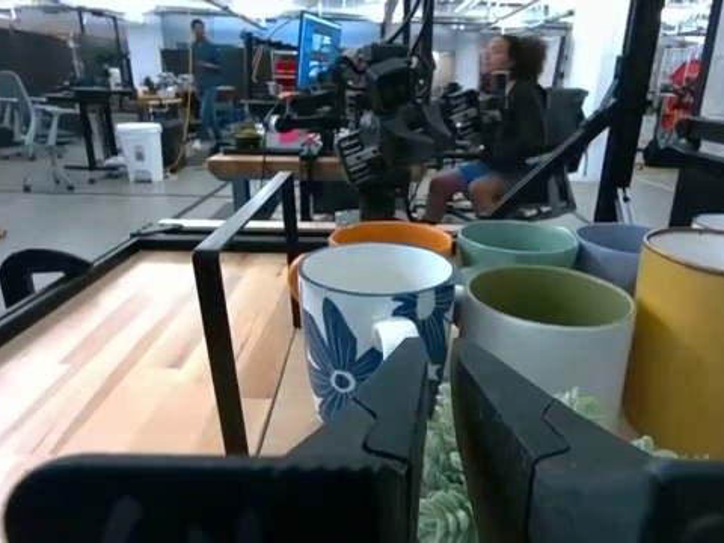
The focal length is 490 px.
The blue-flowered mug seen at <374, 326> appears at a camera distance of 23 cm.
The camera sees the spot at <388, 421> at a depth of 7 cm.
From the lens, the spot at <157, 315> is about 56 cm away.
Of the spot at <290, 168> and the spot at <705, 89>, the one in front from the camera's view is the spot at <290, 168>.
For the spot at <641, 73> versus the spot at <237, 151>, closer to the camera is the spot at <641, 73>.
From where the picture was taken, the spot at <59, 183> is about 514 cm away.
